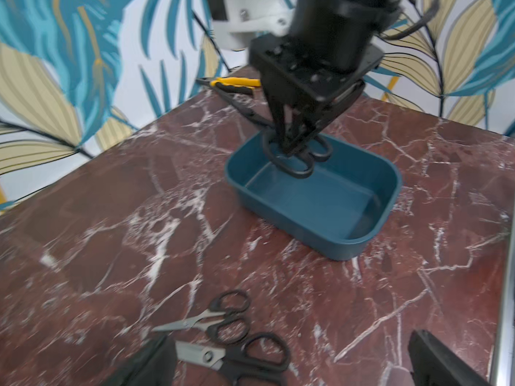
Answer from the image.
Which way must you shift to be aligned with the scissors at column 232, row 362: left or right?
left
How much further along its pointing direction must the tool tip go to reach the level of the scissors at column 232, row 362?
roughly 10.2 cm
